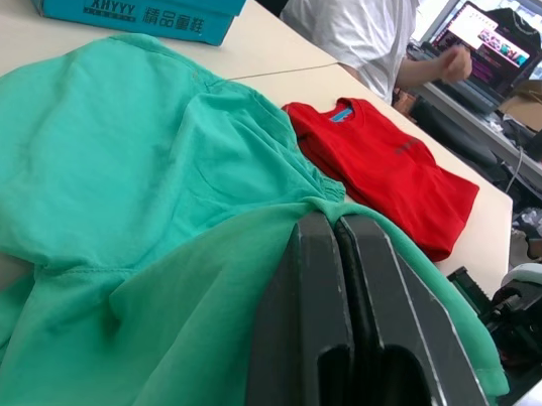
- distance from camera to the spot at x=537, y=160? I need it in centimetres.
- 106.4cm
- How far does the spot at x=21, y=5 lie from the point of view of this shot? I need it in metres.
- 0.375m
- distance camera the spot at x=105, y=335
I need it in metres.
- 0.169m
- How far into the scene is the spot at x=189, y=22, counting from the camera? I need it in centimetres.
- 46.8cm
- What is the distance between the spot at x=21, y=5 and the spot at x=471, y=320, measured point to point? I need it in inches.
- 17.8in
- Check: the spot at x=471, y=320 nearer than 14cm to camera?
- Yep
